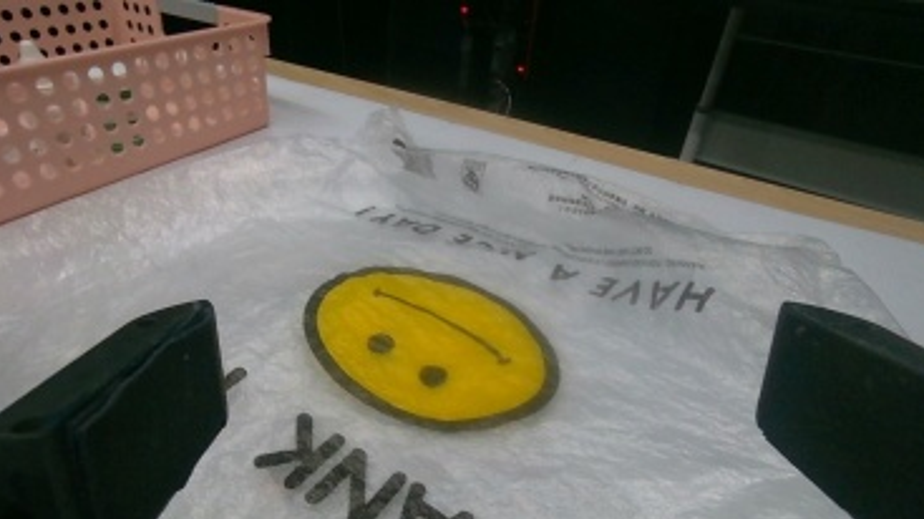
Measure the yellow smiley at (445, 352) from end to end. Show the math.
True size ≈ 11.3 cm
Edge pixels: (305, 324), (555, 374)
Apparent size = √((555 − 305)² + (374 − 324)²) = 255 px
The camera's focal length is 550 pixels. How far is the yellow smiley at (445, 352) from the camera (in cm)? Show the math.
Distance from the camera = focal length × true size ÷ apparent size = 550 × 11.3 ÷ 255 = 24.4 cm
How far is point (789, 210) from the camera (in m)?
0.397
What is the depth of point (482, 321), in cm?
25.6
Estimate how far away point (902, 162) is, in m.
1.332
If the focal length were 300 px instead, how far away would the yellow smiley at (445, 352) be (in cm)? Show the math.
Distance from the camera = focal length × true size ÷ apparent size = 300 × 11.3 ÷ 255 = 13.3 cm
